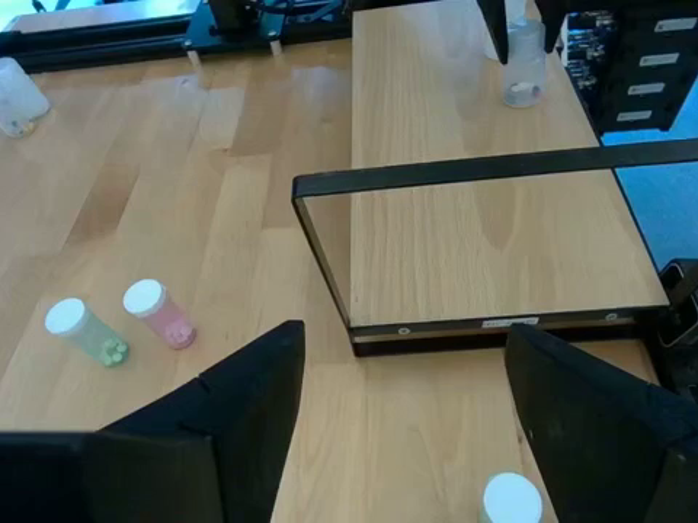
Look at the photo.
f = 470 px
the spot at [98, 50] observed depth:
64.1 cm
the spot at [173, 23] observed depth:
64.9 cm
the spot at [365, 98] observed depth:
44.5 cm
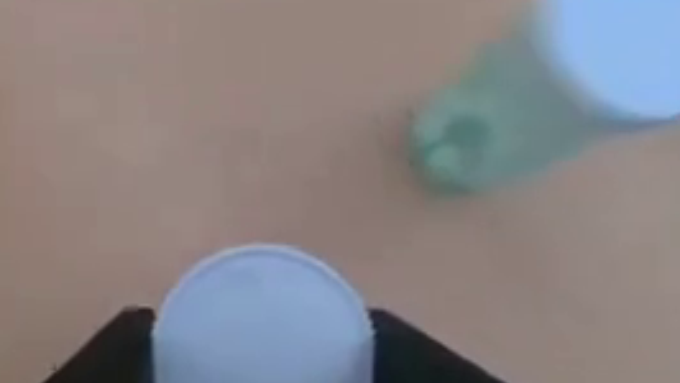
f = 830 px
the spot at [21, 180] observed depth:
15.6 cm
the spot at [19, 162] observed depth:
15.7 cm
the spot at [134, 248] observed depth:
15.9 cm
